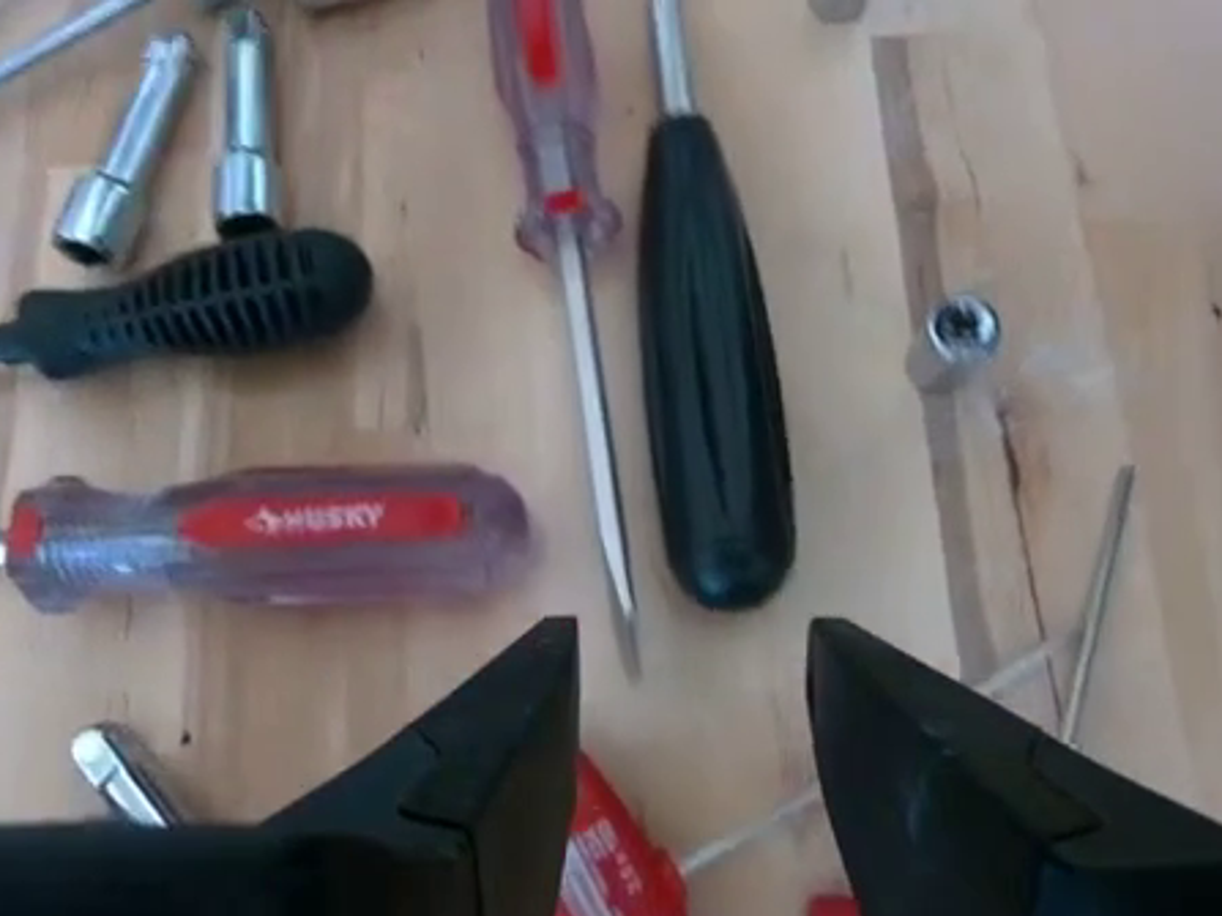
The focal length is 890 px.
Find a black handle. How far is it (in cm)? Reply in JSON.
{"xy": [714, 411], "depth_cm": 17.8}
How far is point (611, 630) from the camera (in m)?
0.194
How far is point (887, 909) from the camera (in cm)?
8.3
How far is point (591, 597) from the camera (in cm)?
19.7
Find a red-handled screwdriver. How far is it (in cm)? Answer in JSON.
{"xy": [266, 534], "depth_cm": 17.7}
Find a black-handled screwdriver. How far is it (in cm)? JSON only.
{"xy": [266, 291], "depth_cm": 19.4}
